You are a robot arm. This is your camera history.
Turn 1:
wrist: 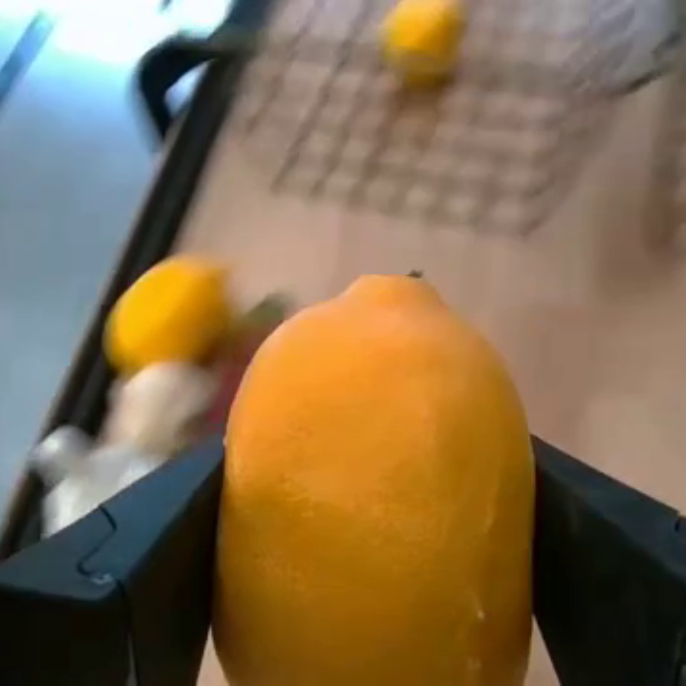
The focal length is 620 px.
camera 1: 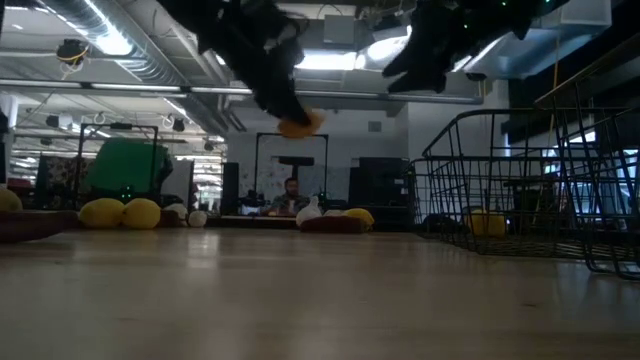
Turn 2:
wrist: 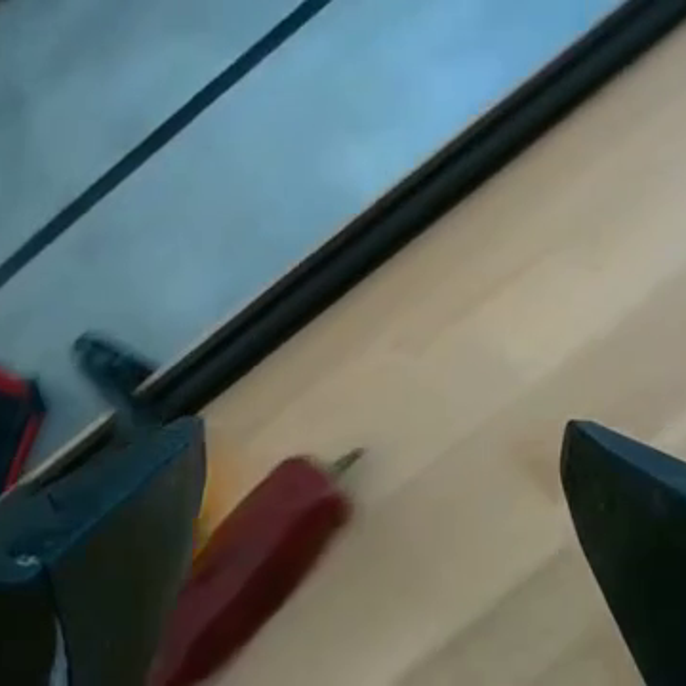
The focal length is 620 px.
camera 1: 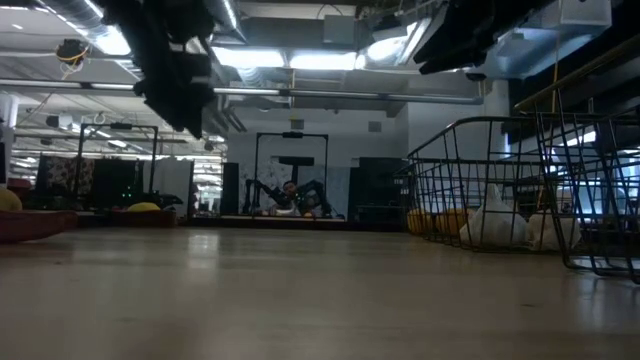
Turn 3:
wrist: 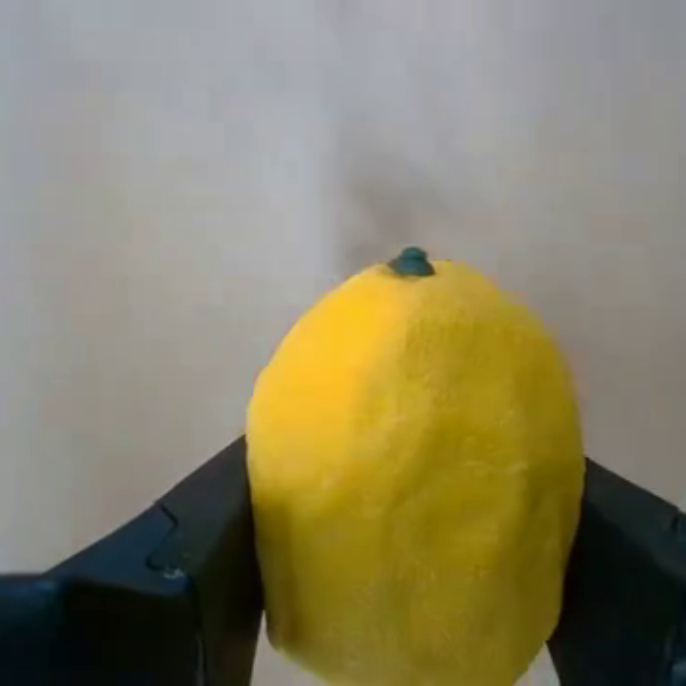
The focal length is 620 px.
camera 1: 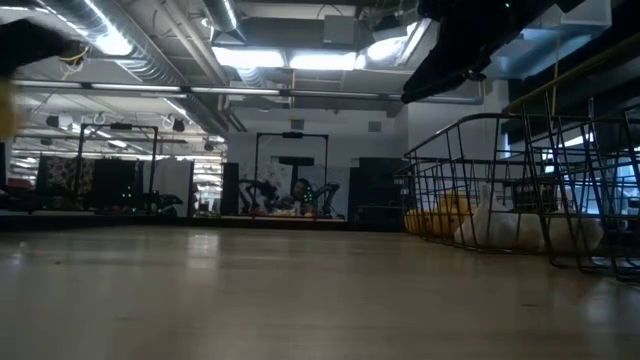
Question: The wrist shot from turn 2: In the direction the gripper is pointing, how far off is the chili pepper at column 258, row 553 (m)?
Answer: 0.11 metres

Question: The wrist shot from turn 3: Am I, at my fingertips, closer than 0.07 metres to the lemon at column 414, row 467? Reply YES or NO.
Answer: YES

